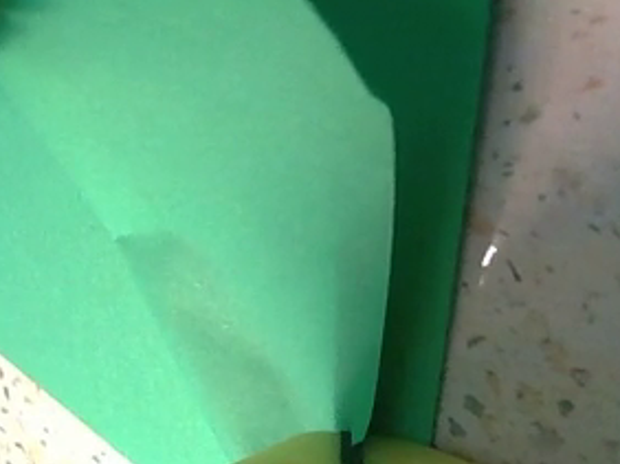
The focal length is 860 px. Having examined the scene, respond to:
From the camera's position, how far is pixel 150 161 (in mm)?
99

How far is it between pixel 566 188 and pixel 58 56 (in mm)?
61

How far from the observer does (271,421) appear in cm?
10.3

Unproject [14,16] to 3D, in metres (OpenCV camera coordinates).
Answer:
(-0.035, -0.025, 0.100)

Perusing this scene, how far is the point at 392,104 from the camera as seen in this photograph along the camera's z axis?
0.244 ft

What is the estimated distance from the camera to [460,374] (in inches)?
3.26

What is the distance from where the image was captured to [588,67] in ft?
0.208

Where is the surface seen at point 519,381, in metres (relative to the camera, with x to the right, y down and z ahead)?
(0.019, 0.013, 0.078)

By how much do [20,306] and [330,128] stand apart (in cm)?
7.9

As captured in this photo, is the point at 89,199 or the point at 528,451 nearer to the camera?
the point at 528,451

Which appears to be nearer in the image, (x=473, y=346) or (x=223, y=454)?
(x=473, y=346)

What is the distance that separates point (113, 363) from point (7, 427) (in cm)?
4.9

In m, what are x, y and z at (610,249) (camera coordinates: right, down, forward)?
(0.024, 0.001, 0.068)

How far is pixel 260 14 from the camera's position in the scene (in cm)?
7.9

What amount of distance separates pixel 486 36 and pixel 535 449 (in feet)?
0.125

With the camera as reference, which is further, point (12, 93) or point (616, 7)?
point (12, 93)

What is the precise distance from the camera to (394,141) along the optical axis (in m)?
0.076

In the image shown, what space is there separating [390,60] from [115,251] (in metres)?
0.055

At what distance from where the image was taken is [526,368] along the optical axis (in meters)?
0.077

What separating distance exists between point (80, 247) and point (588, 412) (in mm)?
73

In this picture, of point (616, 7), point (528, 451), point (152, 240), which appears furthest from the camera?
point (152, 240)

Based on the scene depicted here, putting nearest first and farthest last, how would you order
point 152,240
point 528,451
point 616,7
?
point 616,7
point 528,451
point 152,240

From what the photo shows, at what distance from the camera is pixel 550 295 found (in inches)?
2.87
